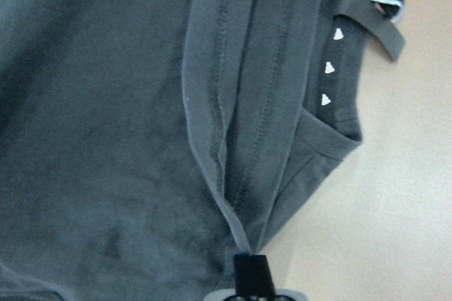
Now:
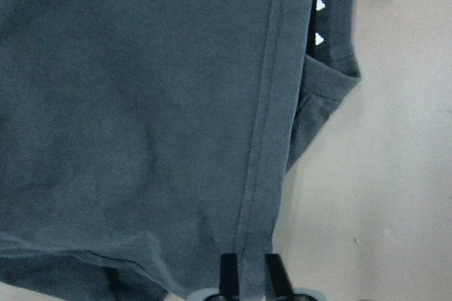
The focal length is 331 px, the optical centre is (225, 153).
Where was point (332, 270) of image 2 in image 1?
out of view
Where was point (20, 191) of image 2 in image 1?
out of view
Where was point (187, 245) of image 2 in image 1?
out of view
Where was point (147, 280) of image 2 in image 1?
out of view
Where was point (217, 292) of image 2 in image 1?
on the gripper
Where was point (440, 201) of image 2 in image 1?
out of view
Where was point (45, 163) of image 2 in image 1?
out of view
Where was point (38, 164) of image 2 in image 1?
out of view
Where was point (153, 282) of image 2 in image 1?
out of view
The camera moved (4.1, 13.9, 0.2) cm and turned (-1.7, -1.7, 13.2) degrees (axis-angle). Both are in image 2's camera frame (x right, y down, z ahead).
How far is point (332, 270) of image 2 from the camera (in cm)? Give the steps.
Match in image 1: out of view, so can't triangulate
Depth ≈ 21.0 cm
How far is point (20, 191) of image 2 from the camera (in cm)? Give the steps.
Match in image 1: out of view, so can't triangulate
Depth ≈ 17.9 cm
